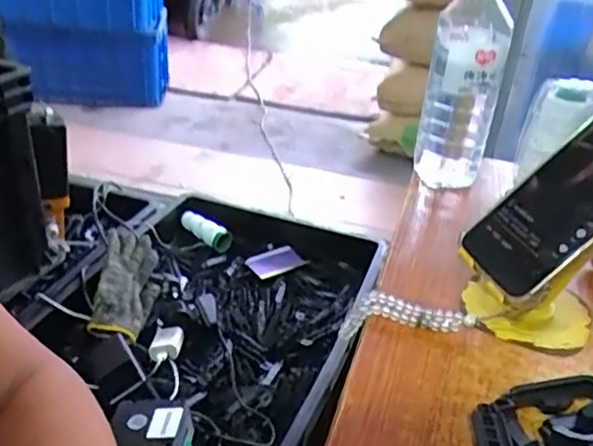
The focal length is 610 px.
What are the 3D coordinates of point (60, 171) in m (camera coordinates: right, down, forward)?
(-0.387, -0.084, 0.998)

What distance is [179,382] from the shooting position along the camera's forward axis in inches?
32.64

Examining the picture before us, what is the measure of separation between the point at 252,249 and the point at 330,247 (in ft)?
0.494

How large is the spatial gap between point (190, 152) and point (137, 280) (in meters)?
1.088

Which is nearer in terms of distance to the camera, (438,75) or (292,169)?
(438,75)

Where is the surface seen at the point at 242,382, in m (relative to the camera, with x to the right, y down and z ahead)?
(-0.075, 0.220, 0.845)

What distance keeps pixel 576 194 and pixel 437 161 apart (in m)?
0.216

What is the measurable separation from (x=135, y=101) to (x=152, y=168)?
0.696 meters

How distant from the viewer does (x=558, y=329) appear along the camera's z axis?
450mm

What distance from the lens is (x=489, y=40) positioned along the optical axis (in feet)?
1.938

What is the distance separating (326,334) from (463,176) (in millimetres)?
394

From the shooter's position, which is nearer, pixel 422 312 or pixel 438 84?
pixel 422 312

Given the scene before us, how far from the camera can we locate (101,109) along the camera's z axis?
2355 millimetres

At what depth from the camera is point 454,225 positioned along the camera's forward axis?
0.588 meters

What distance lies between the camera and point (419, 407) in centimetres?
37.2

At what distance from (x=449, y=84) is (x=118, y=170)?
1518mm

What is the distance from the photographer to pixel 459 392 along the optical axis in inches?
15.10

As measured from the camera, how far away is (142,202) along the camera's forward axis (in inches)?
45.20

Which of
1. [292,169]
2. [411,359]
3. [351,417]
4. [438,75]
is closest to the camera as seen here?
[351,417]

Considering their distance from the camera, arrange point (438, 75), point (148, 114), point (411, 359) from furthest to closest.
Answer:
point (148, 114)
point (438, 75)
point (411, 359)

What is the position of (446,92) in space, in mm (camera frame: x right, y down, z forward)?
(147, -128, 599)

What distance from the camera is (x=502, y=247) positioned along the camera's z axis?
435 mm

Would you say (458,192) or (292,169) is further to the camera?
(292,169)
